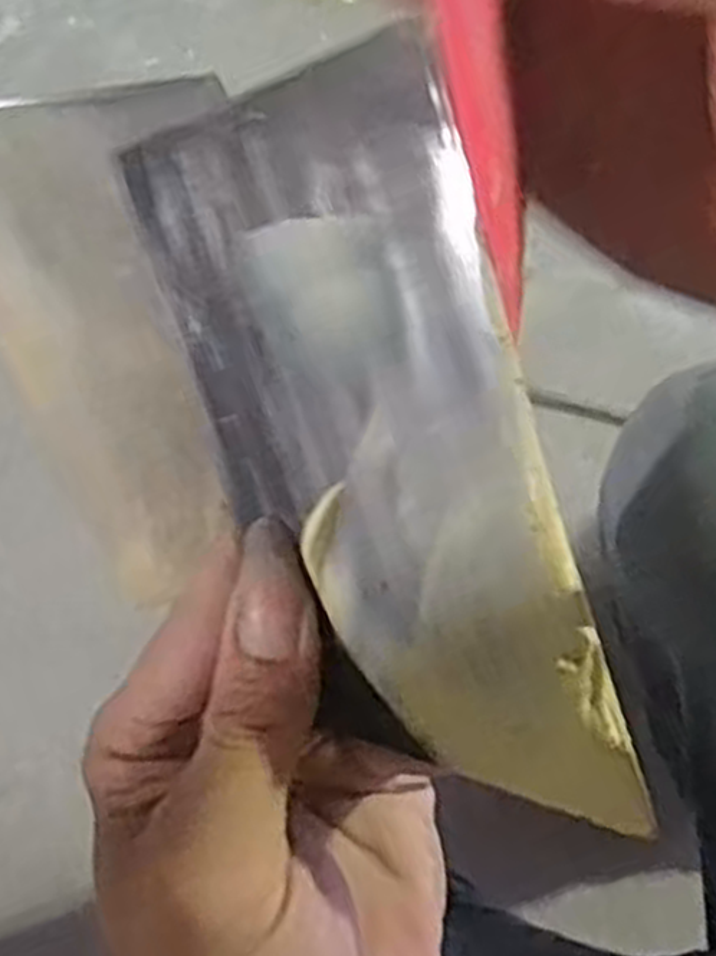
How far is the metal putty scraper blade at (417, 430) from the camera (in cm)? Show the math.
Edge pixels: (386, 26), (646, 839)
Actual span ≈ 16.1 cm
Span in the image = √((646 − 386)² + (839 − 26)²) = 854 px
Focal length ≈ 1150 px
Depth = focal length × actual span ÷ span in the image = 1150 × 16.1 ÷ 854 = 21.7 cm
